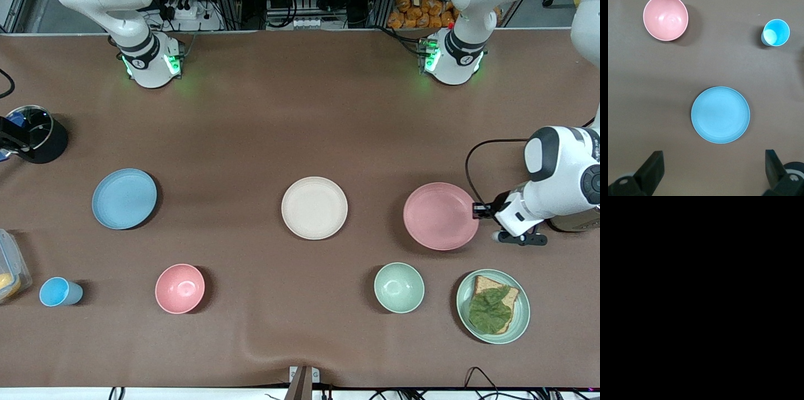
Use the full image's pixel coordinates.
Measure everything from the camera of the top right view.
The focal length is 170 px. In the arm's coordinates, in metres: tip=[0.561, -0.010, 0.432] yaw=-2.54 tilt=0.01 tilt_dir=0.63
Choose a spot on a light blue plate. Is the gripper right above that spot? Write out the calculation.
Light blue plate: at (720, 114)
Where the gripper would land: (724, 92)
Offset right in the image ≈ -0.013 m
Offset up in the image ≈ -0.079 m
Image right, in the arm's axes = (cos(yaw), sin(yaw)) = (cos(-2.54), sin(-2.54)) = (-0.824, -0.566)
Image up, in the arm's axes = (-sin(yaw), cos(yaw)) = (0.566, -0.824)
Move = offset right × image right + offset up × image up = -0.013 × (-0.824, -0.566) + (-0.079) × (0.566, -0.824) = (-0.034, 0.072) m
Goal = tip + move = (0.561, -0.010) + (-0.034, 0.072) = (0.527, 0.062) m
Distance to move = √((-0.034)² + 0.072²) = 0.080 m
Lined up (within 0.02 m)? 0.080 ≥ 0.02, so no
